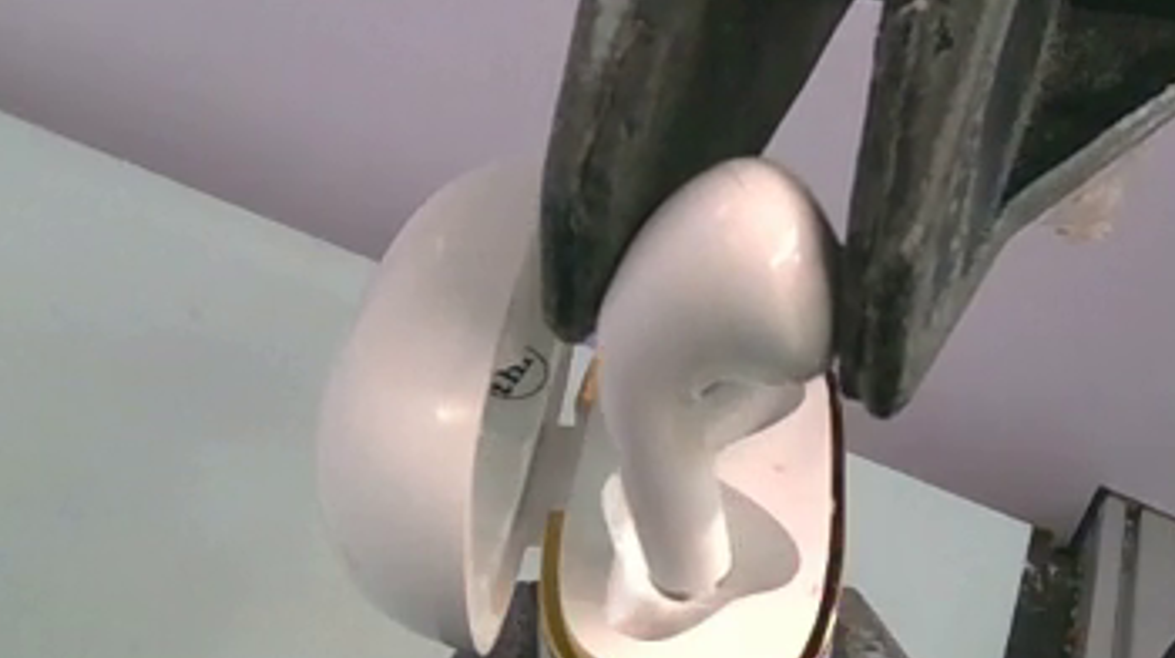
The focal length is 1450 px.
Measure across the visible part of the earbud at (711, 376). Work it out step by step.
Physical span ≈ 1.4 cm
Endpoints: (599, 323), (787, 413)
Span in the image = √((787 - 599)² + (413 - 323)²) = 208 px
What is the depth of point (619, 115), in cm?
9.0
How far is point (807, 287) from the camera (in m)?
0.086
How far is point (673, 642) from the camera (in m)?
0.105
